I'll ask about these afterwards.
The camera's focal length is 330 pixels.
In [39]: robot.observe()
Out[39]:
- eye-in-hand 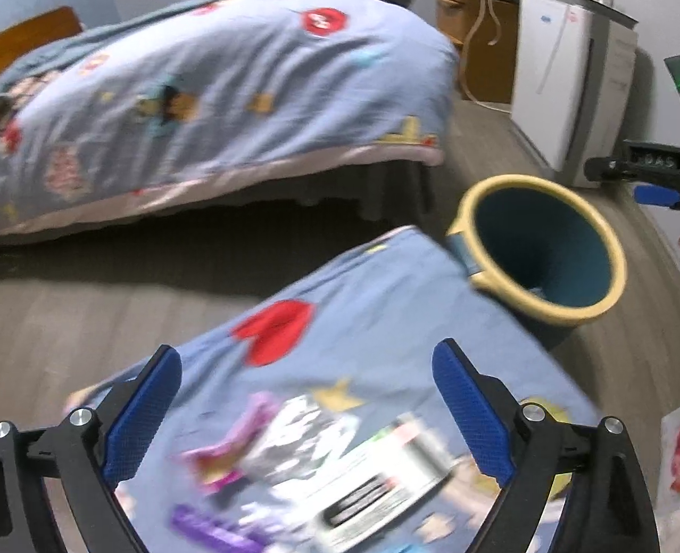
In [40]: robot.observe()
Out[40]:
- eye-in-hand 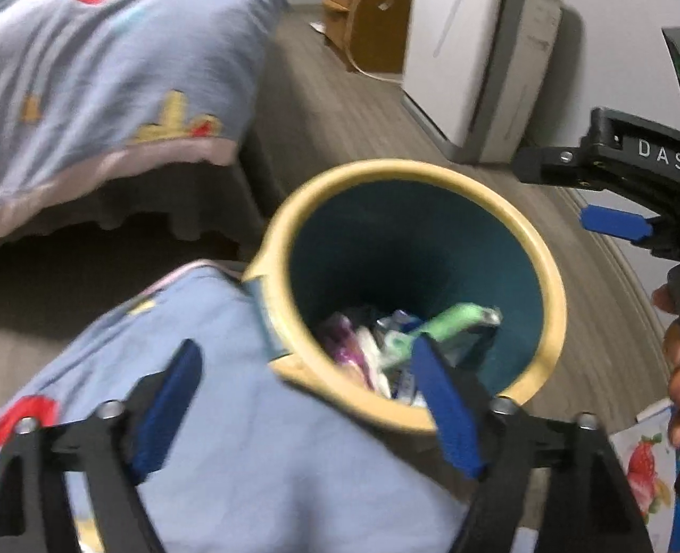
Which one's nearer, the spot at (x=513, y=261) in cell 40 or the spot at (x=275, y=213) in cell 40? the spot at (x=513, y=261) in cell 40
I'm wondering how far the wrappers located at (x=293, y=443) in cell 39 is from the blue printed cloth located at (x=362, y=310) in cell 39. 15.8 centimetres
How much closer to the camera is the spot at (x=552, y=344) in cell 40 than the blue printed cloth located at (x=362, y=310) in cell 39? 14.4 centimetres
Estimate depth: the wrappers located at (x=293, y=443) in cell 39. 26.7 centimetres
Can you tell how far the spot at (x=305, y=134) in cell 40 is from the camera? 81.4 centimetres
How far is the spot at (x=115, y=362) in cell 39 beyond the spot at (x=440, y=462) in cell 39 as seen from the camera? 33.7 centimetres
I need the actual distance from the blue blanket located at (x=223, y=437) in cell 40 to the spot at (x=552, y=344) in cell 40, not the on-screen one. 24.7 centimetres
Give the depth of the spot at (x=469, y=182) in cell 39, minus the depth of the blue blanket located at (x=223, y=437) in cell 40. 68.1 centimetres
